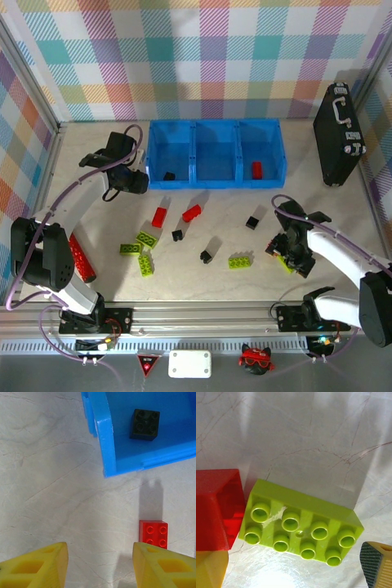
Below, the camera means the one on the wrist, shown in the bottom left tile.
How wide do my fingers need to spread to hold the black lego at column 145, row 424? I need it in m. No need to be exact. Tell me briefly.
The black lego at column 145, row 424: about 0.03 meters.
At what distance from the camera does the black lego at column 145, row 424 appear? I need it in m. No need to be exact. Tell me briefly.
Maybe 0.20 meters.
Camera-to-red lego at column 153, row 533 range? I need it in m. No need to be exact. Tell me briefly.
0.20 meters from the camera.
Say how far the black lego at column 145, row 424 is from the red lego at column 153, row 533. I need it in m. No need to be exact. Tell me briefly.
Around 0.14 meters.
